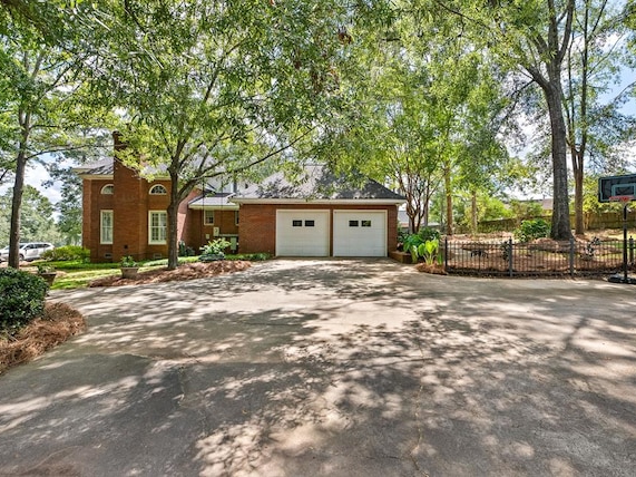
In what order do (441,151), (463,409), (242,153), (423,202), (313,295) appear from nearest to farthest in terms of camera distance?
(463,409), (313,295), (242,153), (441,151), (423,202)

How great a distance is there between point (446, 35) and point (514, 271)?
6.64 meters

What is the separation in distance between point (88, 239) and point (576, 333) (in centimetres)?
2171

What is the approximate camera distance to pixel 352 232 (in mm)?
16304

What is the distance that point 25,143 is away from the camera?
1220cm

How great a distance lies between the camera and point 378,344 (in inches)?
168

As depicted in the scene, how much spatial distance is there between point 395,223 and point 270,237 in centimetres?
614

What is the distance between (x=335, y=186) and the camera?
47.0 ft

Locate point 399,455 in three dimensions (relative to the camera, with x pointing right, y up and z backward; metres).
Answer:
(0.54, -1.42, -2.19)

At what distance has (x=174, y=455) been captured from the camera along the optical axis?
2.26 meters

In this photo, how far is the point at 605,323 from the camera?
4939mm

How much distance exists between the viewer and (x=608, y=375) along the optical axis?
3.24 m

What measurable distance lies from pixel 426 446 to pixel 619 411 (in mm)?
1704

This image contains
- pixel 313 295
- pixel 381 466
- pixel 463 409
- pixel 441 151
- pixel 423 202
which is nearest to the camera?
pixel 381 466

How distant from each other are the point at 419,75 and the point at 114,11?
10.3m

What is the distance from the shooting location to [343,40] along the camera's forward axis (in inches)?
219

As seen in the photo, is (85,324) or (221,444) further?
(85,324)

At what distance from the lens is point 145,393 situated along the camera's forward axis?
3126mm

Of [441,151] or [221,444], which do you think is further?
[441,151]

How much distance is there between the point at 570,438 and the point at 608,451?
206 millimetres

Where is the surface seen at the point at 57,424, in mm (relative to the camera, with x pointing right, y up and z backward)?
(-1994, -1423, -2672)

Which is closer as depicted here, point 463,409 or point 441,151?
point 463,409

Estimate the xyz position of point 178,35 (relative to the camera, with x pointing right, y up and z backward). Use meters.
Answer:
(-2.28, 3.35, -5.65)
